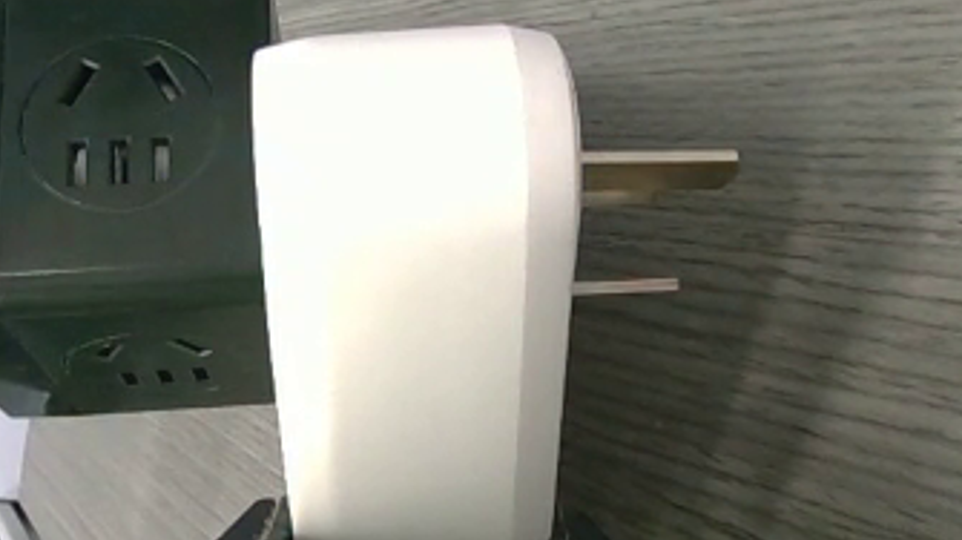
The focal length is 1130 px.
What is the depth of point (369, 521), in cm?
12.8
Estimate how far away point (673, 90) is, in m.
0.173
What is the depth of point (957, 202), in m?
0.129
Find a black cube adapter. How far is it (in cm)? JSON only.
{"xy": [76, 219], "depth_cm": 17.1}
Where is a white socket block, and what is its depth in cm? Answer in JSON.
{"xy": [420, 156], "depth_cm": 10.7}
